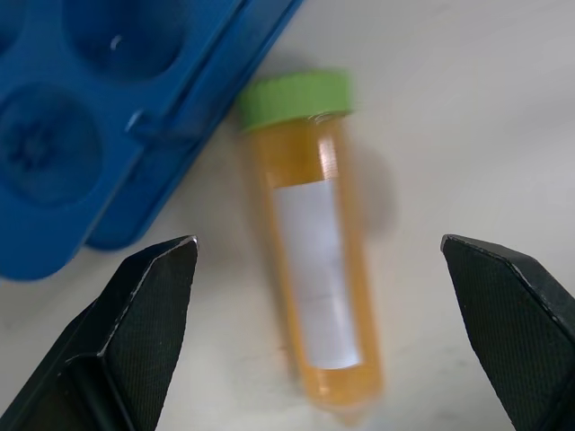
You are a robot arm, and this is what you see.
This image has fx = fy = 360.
Tell me the distance from the viewpoint to the spot at column 245, row 305.
(A) 129 millimetres
(B) 363 millimetres
(C) 609 millimetres
(D) 216 millimetres
A
Tell me the distance from the viewpoint to the spot at column 152, row 339.
(A) 8 millimetres
(B) 70 millimetres
(C) 34 millimetres
(D) 16 millimetres
B
Tell me the distance from the viewpoint to the spot at column 341, row 302.
(A) 49 millimetres
(B) 76 millimetres
(C) 180 millimetres
(D) 117 millimetres
D
Tell me the distance from the viewpoint to the spot at column 186, row 288.
(A) 92 millimetres
(B) 397 millimetres
(C) 191 millimetres
(D) 44 millimetres
A
Tell me the distance from the viewpoint to the spot at column 510, row 360.
(A) 71 millimetres
(B) 45 millimetres
(C) 28 millimetres
A
Tell me the distance from the viewpoint to the spot at column 349, row 337.
(A) 248 millimetres
(B) 119 millimetres
B
I'd like the distance from the camera to the spot at column 266, row 415.
(A) 202 millimetres
(B) 300 millimetres
(C) 136 millimetres
(D) 92 millimetres
C
How distant is the spot at column 266, row 415 from the spot at column 349, row 337?
(A) 50 millimetres
(B) 33 millimetres
A
